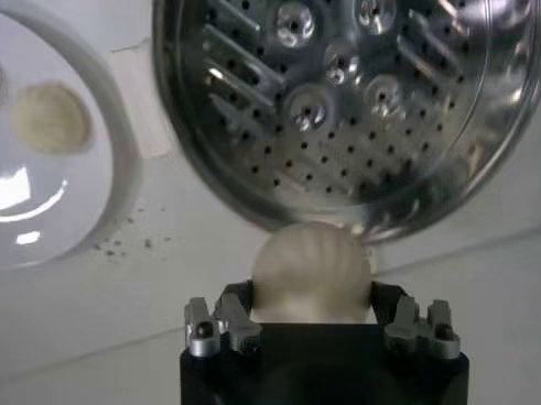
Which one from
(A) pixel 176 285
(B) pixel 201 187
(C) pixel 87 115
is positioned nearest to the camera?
(C) pixel 87 115

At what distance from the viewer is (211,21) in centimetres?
30.0

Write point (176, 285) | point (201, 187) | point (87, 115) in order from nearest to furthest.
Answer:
1. point (87, 115)
2. point (201, 187)
3. point (176, 285)

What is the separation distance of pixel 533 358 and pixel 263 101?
1.355ft

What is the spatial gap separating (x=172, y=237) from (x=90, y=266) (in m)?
0.128

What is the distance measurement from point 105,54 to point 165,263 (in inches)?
11.31

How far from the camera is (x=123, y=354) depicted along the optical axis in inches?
22.66

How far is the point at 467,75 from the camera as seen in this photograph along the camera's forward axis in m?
0.317

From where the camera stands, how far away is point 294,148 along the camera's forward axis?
1.110 ft

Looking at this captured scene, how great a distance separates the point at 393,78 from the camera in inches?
12.60

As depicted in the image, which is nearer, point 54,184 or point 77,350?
point 54,184

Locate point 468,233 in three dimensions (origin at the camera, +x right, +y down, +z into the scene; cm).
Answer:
(31.6, 5.0, 55.2)

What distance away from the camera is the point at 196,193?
50.5 cm

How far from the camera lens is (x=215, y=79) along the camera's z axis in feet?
1.038

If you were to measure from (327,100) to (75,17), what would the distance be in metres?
0.315

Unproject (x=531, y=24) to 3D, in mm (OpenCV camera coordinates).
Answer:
(195, -133, 255)

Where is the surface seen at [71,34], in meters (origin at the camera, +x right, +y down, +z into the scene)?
(-0.230, -0.194, 0.431)

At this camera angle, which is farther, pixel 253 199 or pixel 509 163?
pixel 509 163

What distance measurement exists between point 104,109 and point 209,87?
211 millimetres

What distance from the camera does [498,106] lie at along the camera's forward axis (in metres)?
0.295

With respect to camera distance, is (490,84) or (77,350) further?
(77,350)

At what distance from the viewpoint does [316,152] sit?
340mm

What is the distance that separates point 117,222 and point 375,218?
0.362 m
